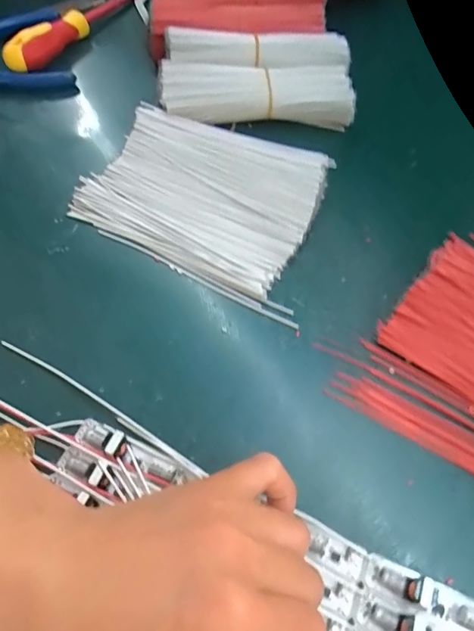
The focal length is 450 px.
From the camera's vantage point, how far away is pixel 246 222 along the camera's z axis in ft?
1.003

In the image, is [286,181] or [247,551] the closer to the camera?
[247,551]

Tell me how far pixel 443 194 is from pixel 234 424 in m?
0.308

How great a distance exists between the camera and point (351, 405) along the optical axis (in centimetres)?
24.7

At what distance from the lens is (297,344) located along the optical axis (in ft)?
0.872

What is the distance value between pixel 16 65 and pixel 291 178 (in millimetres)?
235

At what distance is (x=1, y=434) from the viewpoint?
18.6 cm

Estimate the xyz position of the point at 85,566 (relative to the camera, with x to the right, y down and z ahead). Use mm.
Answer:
(-51, 84, 151)

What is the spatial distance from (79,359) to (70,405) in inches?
1.15

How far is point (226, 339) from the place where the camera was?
0.265 m

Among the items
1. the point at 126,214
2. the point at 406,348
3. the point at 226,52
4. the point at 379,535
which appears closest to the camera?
the point at 379,535

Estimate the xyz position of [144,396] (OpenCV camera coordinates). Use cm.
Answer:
(-5.0, 4.4, 24.7)

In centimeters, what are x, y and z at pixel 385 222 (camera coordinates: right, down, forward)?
(11.2, -7.0, 34.0)

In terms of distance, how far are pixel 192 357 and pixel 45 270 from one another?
116mm

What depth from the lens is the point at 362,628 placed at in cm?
19.6

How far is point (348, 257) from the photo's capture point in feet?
0.996

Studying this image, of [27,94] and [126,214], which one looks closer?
[126,214]

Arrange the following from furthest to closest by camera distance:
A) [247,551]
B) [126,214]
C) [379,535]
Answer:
[126,214]
[379,535]
[247,551]

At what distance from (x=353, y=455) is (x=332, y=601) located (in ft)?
0.217

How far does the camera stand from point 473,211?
0.419 m

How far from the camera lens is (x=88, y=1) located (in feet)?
1.365

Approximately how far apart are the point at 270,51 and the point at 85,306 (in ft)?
0.824

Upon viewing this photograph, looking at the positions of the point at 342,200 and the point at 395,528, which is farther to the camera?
the point at 342,200
